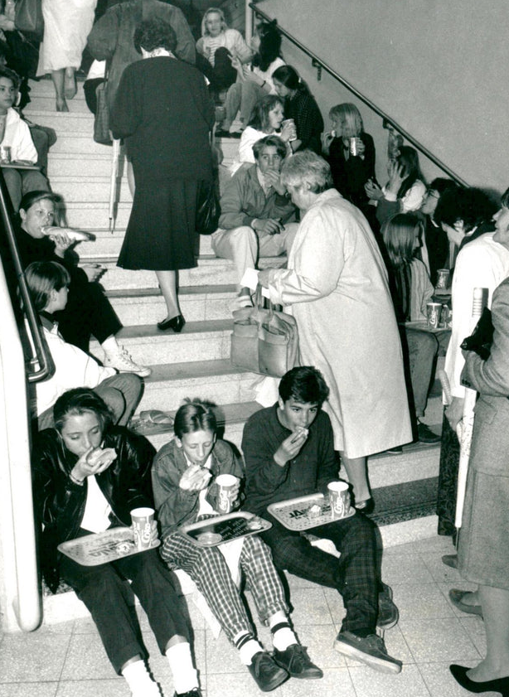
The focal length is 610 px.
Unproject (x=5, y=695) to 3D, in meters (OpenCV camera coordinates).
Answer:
(-0.90, 1.26, 2.21)

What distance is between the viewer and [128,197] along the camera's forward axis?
15.2 ft

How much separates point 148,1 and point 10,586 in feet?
11.4

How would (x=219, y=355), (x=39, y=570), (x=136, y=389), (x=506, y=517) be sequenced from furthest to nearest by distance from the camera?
(x=219, y=355)
(x=136, y=389)
(x=39, y=570)
(x=506, y=517)

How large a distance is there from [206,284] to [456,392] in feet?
6.95

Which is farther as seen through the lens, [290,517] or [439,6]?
[439,6]

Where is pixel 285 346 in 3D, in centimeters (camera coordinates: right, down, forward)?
(15, -1, 302)

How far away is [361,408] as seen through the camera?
9.46 feet

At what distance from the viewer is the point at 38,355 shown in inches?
94.3

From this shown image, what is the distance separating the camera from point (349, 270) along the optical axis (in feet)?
9.04

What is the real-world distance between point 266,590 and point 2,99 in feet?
11.6

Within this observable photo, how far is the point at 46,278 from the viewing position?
10.0 ft

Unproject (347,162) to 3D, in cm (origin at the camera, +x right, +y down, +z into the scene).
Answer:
(72, -143, 466)

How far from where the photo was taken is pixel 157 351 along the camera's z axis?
369cm

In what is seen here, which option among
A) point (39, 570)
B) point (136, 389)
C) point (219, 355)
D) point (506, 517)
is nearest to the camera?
point (506, 517)

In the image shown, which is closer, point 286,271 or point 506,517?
point 506,517

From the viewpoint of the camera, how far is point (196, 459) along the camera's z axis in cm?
270

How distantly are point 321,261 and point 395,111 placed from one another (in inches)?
123

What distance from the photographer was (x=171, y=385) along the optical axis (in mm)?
3442

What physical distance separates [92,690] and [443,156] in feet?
14.1

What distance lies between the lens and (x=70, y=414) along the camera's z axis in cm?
250

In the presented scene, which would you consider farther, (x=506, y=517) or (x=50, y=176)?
(x=50, y=176)

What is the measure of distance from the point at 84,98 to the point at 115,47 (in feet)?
5.70
